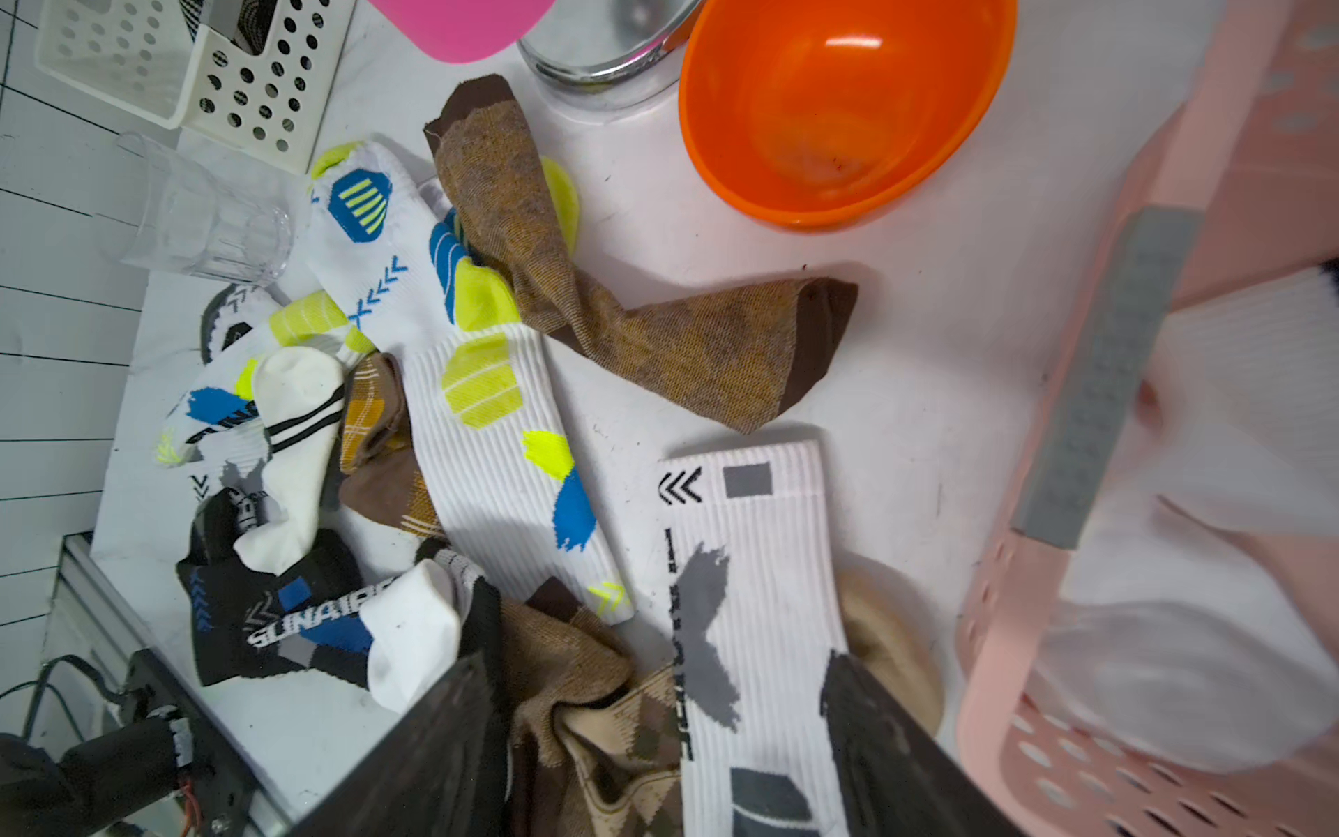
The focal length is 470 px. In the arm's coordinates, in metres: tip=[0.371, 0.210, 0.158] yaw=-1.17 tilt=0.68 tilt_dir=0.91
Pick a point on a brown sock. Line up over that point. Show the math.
Brown sock: at (732, 353)
Spot straight below the gripper: (755, 570)
Offset right in the picture ≈ -0.005 m
Offset up in the picture ≈ 0.091 m
Picture right, in the arm's axes = (cos(yaw), sin(yaw)) = (cos(-1.17), sin(-1.17)) = (0.390, -0.921)
Picture up, in the arm's axes = (-sin(yaw), cos(yaw)) = (0.921, 0.390)
Move = offset right × picture right + offset up × picture up = -0.005 × (0.390, -0.921) + 0.091 × (0.921, 0.390) = (0.082, 0.040) m
New position = tip + move = (0.371, 0.210) + (0.082, 0.040) = (0.453, 0.250) m
Length of the move = √(0.082² + 0.040²) = 0.091 m
Lined up already (within 0.02 m)? 0.091 ≥ 0.02, so no
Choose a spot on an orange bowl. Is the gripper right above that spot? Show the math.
Orange bowl: at (834, 97)
Spot straight below the gripper: (755, 570)
Offset right in the picture ≈ 0.041 m
Offset up in the picture ≈ 0.192 m
Picture right, in the arm's axes = (cos(yaw), sin(yaw)) = (cos(-1.17), sin(-1.17)) = (0.390, -0.921)
Picture up, in the arm's axes = (-sin(yaw), cos(yaw)) = (0.921, 0.390)
Move = offset right × picture right + offset up × picture up = 0.041 × (0.390, -0.921) + 0.192 × (0.921, 0.390) = (0.193, 0.037) m
New position = tip + move = (0.371, 0.210) + (0.193, 0.037) = (0.564, 0.247) m
Length of the move = √(0.193² + 0.037²) = 0.197 m
Lined up (within 0.02 m)? 0.197 ≥ 0.02, so no
